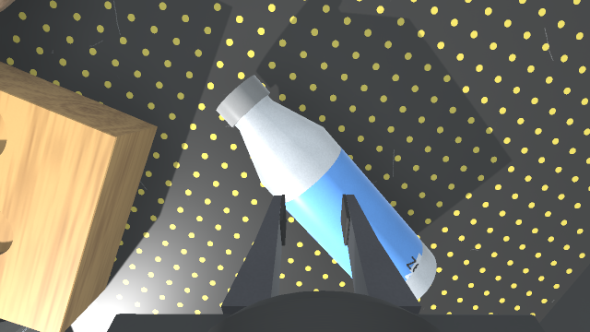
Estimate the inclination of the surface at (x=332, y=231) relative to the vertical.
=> 69°.
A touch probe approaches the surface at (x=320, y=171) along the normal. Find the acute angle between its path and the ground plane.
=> 70°.
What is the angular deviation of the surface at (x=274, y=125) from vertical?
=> 61°.
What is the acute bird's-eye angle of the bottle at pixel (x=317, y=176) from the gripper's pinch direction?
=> 50°.
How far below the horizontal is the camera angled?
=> 76°.
